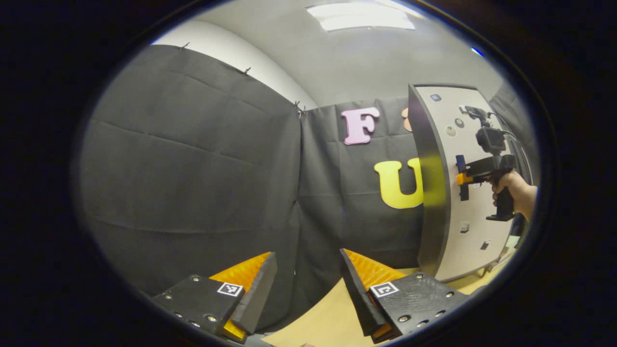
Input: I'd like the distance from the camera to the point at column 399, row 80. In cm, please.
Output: 163 cm
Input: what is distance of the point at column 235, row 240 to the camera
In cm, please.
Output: 56 cm
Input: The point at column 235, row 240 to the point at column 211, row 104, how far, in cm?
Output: 72 cm
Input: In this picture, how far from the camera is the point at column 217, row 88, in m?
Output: 0.58 m
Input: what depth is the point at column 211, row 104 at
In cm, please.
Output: 56 cm
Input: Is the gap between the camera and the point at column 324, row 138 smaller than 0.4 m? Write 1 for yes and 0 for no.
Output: 0
